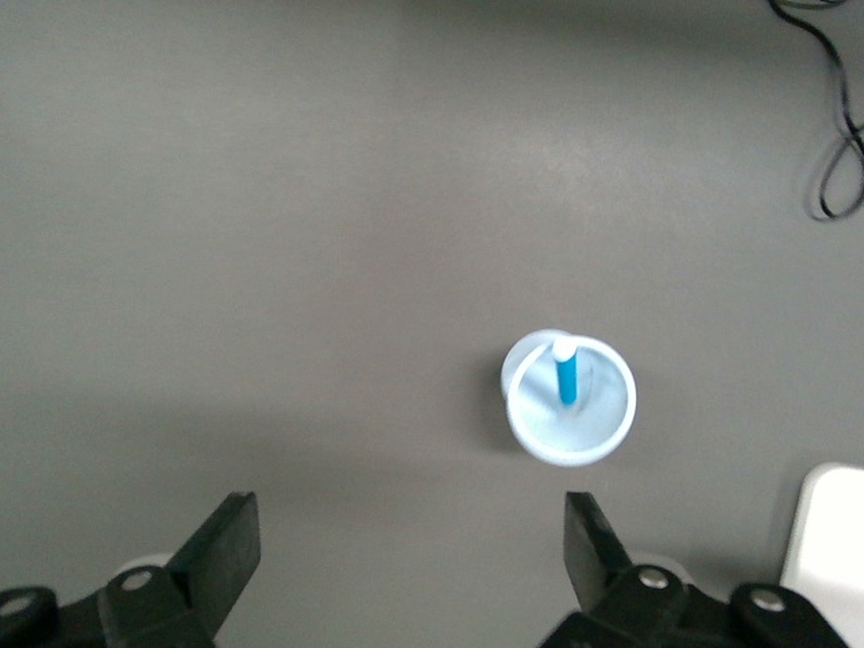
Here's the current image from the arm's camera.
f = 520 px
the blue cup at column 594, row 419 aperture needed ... 9.3 centimeters
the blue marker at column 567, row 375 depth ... 37.6 centimeters
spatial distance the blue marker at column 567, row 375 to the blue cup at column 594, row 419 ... 5.4 centimeters
